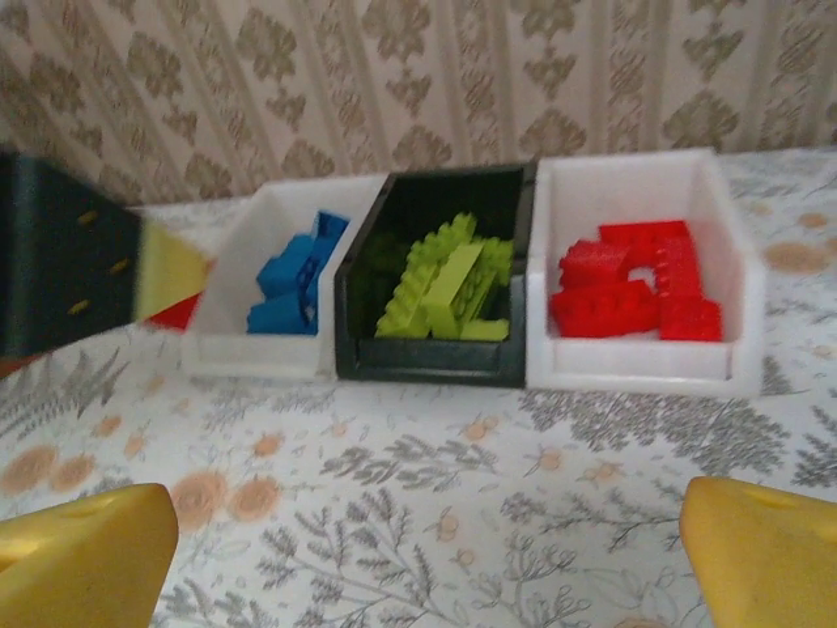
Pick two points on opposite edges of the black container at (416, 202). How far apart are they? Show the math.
Real size ≈ 11.8 cm
Edges: (341, 265), (525, 275)
Apparent size = √((525 - 341)² + (275 - 265)²) = 184 px
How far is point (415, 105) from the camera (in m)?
0.537
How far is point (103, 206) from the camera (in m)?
0.155
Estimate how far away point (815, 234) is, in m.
0.385
